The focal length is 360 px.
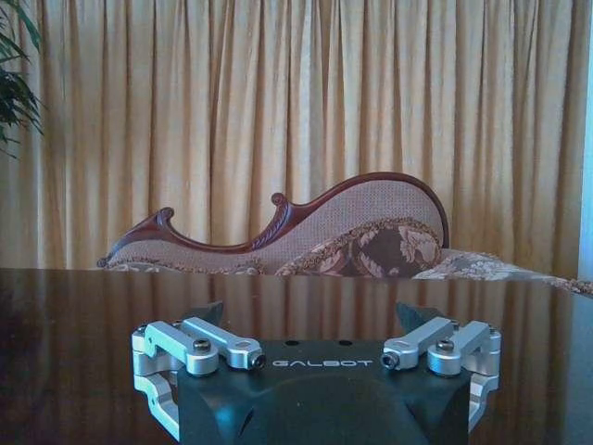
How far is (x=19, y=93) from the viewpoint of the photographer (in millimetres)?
1803

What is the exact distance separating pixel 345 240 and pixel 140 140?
156.3cm

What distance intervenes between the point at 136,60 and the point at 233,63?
2.018 feet

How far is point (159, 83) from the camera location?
7.536ft

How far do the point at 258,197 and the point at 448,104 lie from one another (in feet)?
4.310

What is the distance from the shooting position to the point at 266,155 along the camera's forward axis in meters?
2.295

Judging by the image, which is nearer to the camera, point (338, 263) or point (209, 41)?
point (338, 263)

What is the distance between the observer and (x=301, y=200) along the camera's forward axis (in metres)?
2.237

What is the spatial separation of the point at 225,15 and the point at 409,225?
176.9 centimetres

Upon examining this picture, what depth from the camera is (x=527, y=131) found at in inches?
88.27

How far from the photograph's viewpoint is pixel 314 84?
2237 mm

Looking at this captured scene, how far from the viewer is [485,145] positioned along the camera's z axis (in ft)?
7.418

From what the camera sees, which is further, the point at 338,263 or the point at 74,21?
the point at 74,21

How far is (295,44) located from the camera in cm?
223.1

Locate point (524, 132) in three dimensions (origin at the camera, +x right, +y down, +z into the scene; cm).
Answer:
(144.6, -57.8, 223.9)

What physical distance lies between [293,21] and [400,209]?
4.574ft

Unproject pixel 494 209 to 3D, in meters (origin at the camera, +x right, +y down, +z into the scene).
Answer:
(1.259, -0.099, 2.251)

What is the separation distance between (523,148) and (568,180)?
33.0 centimetres

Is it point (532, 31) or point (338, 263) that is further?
point (532, 31)

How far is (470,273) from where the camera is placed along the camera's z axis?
122.6 centimetres

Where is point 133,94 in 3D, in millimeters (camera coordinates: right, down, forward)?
(-1012, -835, 2298)
